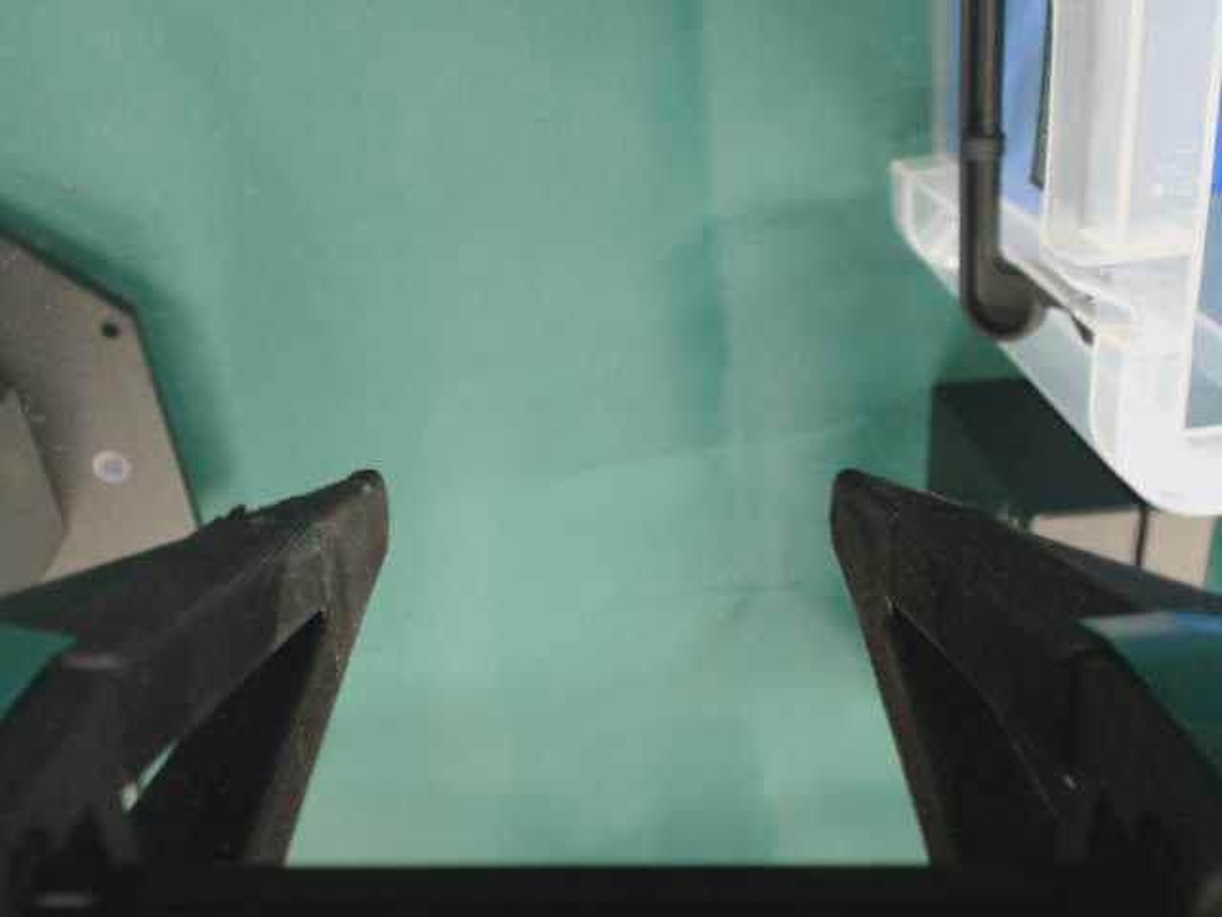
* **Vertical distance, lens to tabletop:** 36.4 centimetres
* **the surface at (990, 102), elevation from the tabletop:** 9.8 centimetres
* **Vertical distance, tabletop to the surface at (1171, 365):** 15.9 centimetres
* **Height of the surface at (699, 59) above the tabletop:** 0.0 centimetres
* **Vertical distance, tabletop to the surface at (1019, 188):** 8.0 centimetres
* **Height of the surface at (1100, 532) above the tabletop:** 8.7 centimetres
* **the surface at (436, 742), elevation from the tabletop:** 0.0 centimetres
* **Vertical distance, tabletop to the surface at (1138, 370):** 15.8 centimetres
